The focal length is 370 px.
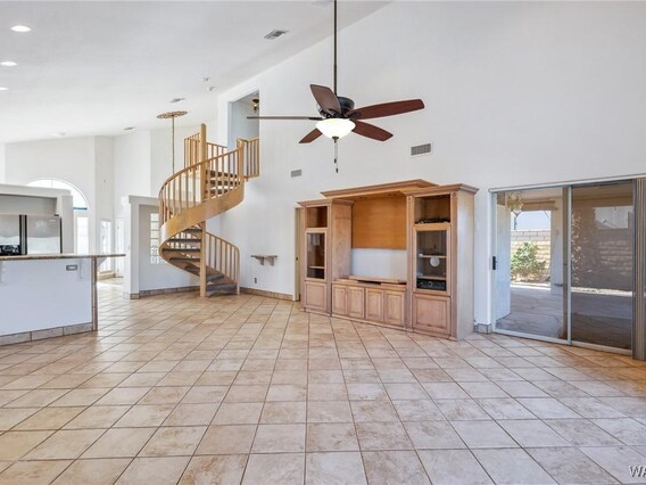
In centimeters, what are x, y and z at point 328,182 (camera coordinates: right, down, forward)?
(10, -119, 743)

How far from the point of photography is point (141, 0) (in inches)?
192

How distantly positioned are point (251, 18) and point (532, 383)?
246 inches

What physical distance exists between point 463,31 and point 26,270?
684cm

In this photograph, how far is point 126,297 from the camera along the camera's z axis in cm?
860

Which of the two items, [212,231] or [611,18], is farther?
[212,231]

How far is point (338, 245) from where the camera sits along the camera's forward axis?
21.9 ft

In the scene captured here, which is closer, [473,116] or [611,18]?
[611,18]

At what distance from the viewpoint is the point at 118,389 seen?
133 inches

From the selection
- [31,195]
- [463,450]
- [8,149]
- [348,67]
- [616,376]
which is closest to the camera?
[463,450]

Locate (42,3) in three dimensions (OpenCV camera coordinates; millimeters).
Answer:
(-3472, -2951, 4672)

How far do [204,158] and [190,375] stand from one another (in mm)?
5612

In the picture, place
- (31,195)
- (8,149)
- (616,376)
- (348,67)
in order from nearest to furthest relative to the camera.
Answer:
(616,376) → (348,67) → (31,195) → (8,149)

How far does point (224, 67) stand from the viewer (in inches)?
311

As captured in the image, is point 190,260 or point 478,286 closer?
point 478,286

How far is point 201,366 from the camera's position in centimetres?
400

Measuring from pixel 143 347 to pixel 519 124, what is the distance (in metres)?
5.66

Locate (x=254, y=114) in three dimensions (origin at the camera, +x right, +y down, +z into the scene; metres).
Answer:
(-1.92, -3.56, 10.41)

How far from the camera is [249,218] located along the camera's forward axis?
9.23 metres

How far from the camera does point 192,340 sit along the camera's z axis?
499 cm

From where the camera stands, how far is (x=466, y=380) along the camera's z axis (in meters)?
3.57

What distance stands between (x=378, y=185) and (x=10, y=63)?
20.5 feet

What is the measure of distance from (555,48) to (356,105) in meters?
3.25
